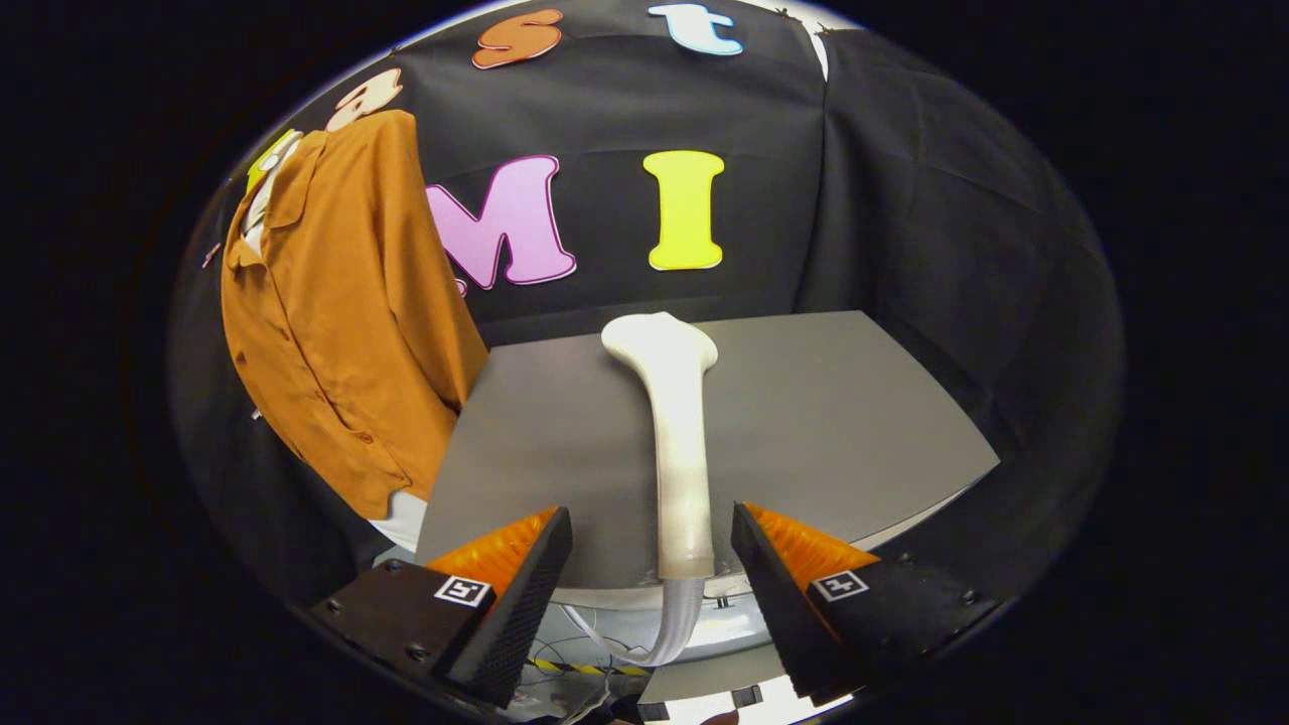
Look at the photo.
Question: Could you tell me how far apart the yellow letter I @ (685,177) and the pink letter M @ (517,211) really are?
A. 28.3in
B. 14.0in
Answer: B

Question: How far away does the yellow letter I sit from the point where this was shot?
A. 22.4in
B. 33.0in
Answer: A

